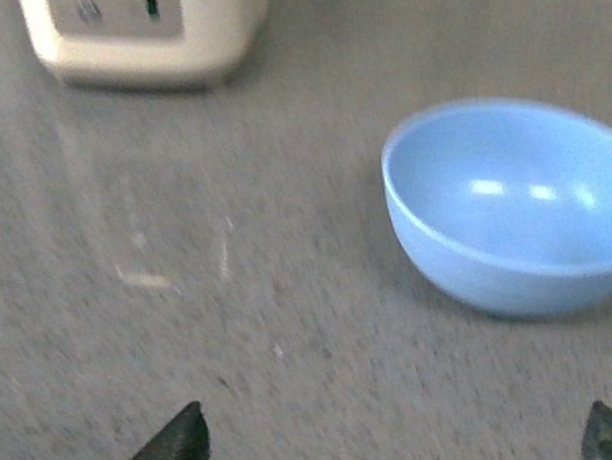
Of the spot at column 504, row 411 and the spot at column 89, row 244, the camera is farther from the spot at column 89, row 244.
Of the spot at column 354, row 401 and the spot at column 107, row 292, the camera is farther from the spot at column 107, row 292.
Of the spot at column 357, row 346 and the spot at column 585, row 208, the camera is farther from the spot at column 585, row 208.
